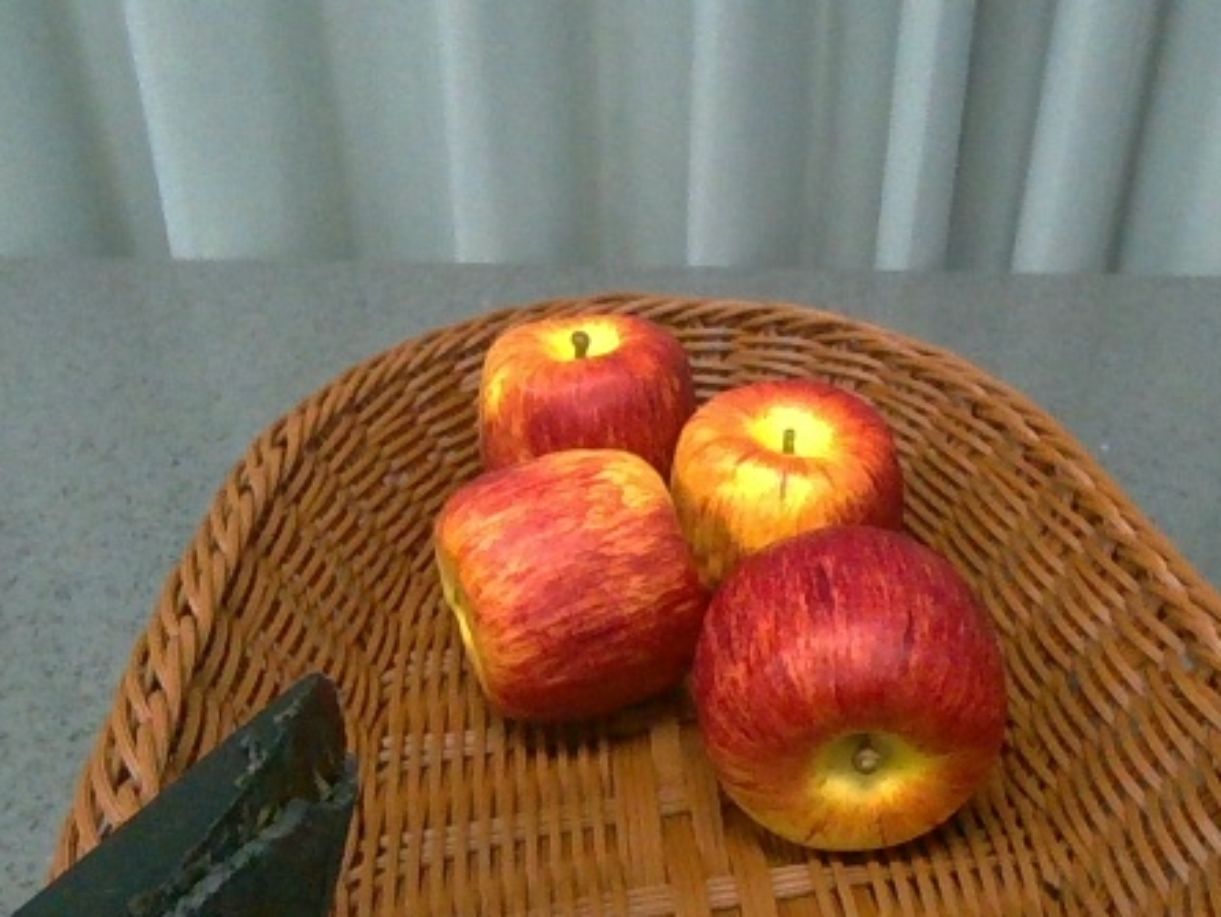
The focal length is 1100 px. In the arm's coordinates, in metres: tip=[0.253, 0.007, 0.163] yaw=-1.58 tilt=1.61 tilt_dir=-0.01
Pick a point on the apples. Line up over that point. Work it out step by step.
Apples: at (576, 578)
Spot straight below the gripper: below the picture
Gap right in the picture ≈ -0.032 m
Gap up in the picture ≈ 0.135 m
Picture right, in the arm's axes = (cos(yaw), sin(yaw)) = (cos(-1.58), sin(-1.58)) = (-0.009, -1.000)
Picture up, in the arm's axes = (-sin(yaw), cos(yaw)) = (1.000, -0.009)
Move = gap right * picture right + gap up * picture up = -0.032 * (-0.009, -1.000) + 0.135 * (1.000, -0.009) = (0.135, 0.031) m
New position = tip + move = (0.253, 0.007) + (0.135, 0.031) = (0.388, 0.038) m
Distance to move = sqrt(0.135^2 + 0.031^2) = 0.139 m
Lined up before moving (within 0.02 m)? 0.139 >= 0.02, so no
